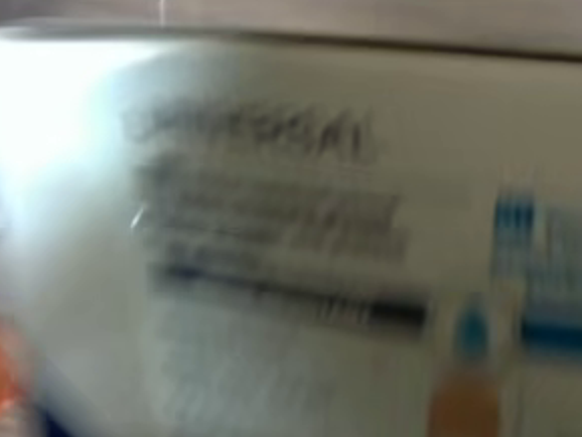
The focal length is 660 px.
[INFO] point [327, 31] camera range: 0.171 m.
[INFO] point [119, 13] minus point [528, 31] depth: 0.030 m.
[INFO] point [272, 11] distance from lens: 0.175 m.
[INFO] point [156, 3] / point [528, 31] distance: 0.098 m.
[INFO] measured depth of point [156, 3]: 0.184 m.
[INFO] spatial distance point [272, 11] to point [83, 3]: 0.054 m.
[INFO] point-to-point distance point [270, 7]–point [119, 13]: 0.043 m.
